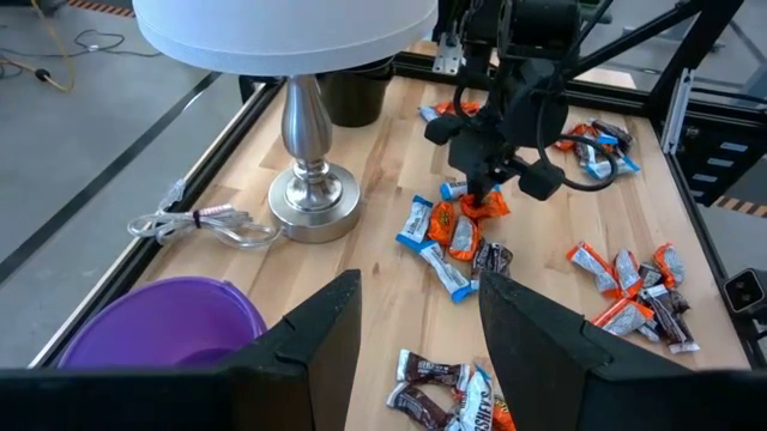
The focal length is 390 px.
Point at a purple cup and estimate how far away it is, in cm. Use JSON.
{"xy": [185, 321], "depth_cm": 38.0}
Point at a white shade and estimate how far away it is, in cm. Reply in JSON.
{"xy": [265, 37], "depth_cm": 25.2}
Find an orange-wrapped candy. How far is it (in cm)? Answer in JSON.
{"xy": [444, 213], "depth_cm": 54.7}
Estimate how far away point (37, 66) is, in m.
2.325
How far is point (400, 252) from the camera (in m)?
0.519
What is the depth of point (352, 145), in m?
0.658
